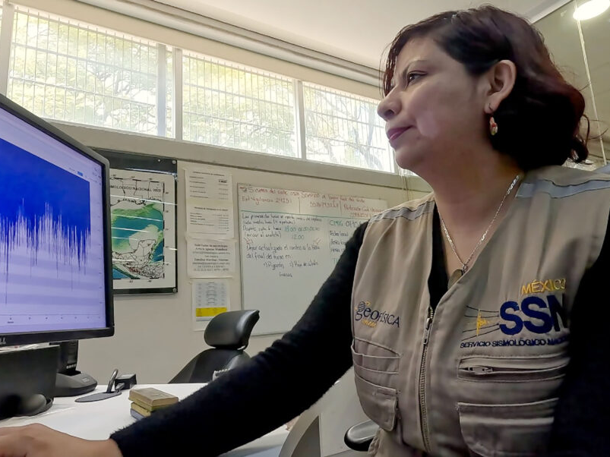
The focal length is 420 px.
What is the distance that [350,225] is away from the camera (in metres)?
3.18

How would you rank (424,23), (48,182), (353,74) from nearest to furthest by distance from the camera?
(48,182), (424,23), (353,74)

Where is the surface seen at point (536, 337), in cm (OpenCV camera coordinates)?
(27, 13, 51)

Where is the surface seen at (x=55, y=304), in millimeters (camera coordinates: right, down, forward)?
(-414, 127, 667)

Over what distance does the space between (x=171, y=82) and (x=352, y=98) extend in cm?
158

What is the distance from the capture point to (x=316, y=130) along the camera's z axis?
329 centimetres

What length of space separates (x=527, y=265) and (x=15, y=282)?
0.71 metres

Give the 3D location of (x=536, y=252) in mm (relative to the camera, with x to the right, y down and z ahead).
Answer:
(298, 31, 555)

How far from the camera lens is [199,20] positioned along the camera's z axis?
2634 mm

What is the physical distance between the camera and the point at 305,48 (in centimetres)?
307

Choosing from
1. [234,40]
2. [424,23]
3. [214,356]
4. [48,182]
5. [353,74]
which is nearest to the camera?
[48,182]

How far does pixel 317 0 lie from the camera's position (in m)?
2.60

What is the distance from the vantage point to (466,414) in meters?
0.51

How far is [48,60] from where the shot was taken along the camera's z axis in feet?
7.52

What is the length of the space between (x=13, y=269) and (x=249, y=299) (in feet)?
6.92

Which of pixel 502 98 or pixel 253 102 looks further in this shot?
pixel 253 102

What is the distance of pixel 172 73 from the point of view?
2685 millimetres

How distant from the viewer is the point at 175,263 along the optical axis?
2420 mm

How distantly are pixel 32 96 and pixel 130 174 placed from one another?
26.1 inches

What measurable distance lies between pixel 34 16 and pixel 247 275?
1951mm

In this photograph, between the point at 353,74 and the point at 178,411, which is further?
the point at 353,74

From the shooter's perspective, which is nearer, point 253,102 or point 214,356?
point 214,356

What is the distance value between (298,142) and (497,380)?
280cm
